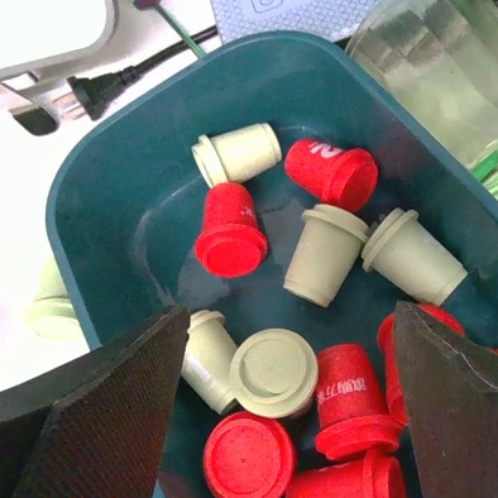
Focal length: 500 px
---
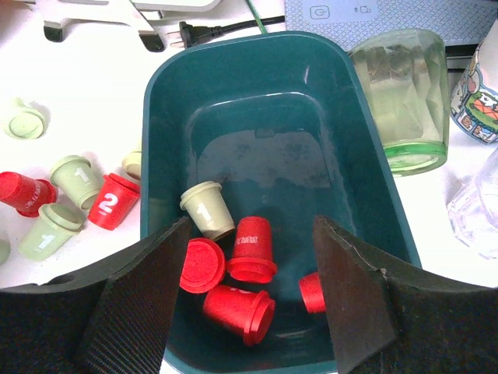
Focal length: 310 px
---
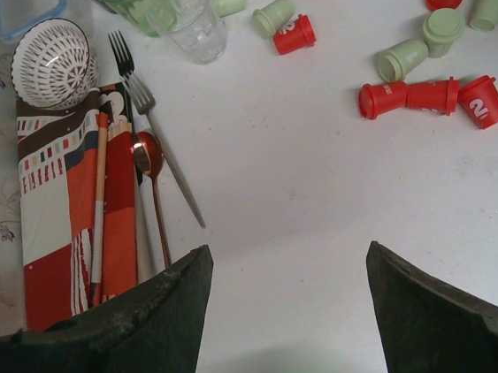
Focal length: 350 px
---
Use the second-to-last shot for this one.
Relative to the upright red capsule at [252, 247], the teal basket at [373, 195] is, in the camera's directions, 3.4 in right, 1.5 in up and 0.2 in back.
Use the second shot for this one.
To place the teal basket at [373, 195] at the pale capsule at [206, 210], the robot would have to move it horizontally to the left in the image.
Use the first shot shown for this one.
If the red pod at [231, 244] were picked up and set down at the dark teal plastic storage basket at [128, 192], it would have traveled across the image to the left.
